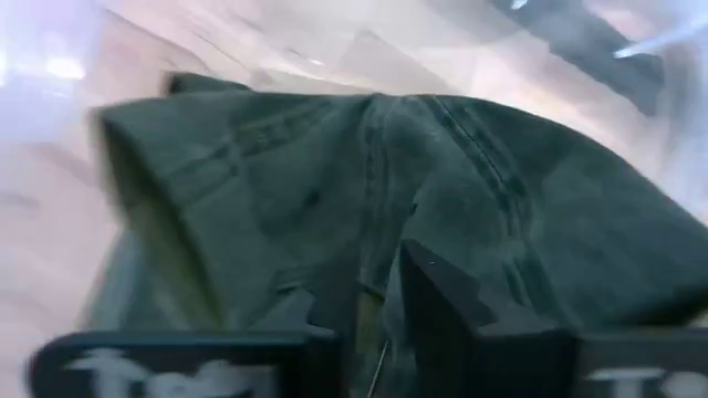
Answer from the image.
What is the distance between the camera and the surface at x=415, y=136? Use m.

0.233

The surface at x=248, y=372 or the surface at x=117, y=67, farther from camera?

surface at x=117, y=67

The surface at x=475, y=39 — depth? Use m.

0.227

